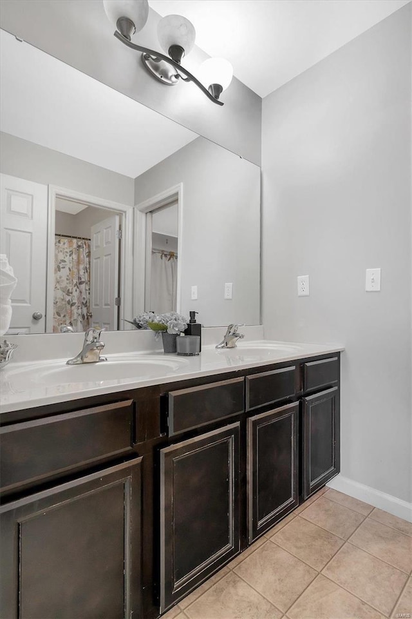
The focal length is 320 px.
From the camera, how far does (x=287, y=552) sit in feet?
4.33

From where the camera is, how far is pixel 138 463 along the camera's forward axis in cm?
92

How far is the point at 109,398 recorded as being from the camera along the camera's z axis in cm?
87

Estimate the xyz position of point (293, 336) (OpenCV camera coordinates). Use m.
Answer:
(0.55, 0.17, 2.02)

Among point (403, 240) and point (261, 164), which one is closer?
point (403, 240)

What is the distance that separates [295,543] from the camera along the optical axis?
4.50 ft

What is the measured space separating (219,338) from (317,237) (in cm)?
84

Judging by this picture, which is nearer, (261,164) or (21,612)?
(21,612)

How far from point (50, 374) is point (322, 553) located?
1293mm

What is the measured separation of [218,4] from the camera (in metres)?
1.57

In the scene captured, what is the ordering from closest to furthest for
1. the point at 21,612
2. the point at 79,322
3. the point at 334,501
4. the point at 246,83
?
the point at 21,612 < the point at 79,322 < the point at 334,501 < the point at 246,83

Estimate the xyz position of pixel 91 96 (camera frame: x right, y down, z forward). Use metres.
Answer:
(-0.50, -0.94, 1.41)

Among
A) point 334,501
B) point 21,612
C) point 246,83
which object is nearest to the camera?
point 21,612

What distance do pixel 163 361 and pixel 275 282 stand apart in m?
1.08

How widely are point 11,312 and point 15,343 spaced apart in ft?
0.73

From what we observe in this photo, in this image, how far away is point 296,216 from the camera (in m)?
2.01

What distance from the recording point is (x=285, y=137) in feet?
6.88

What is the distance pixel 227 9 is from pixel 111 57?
25.6 inches

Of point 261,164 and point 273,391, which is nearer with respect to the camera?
point 273,391

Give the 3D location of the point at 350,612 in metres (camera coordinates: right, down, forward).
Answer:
(0.47, 0.99, 1.05)

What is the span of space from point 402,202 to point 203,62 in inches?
51.1

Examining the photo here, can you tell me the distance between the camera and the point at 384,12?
1605mm

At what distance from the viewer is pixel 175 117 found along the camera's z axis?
1731 millimetres
